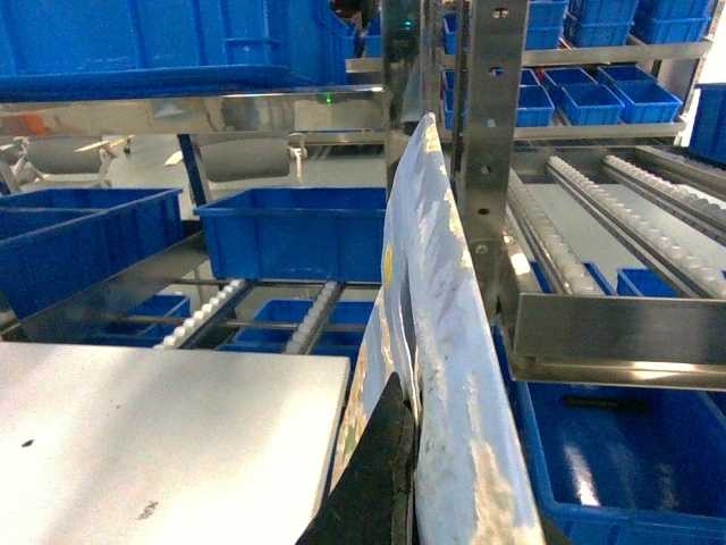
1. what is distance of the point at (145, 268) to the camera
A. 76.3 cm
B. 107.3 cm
B.
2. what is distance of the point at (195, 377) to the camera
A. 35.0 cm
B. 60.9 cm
B.
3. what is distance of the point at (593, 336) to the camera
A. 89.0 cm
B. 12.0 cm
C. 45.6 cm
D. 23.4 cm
C.
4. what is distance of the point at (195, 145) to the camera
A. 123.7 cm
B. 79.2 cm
A.
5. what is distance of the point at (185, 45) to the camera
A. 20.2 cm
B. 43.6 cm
B.
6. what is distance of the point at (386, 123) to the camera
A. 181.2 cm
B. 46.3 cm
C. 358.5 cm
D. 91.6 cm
B.
